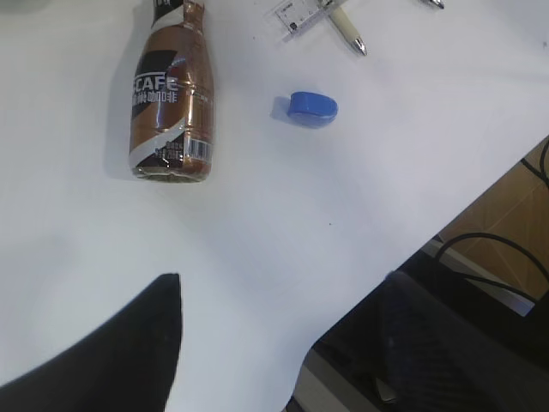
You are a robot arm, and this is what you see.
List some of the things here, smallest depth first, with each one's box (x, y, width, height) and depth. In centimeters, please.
brown coffee bottle: [130, 0, 84, 183]; 29.0 cm
blue bottle cap: [287, 92, 51, 36]; 33.4 cm
pen: [330, 6, 37, 50]; 37.3 cm

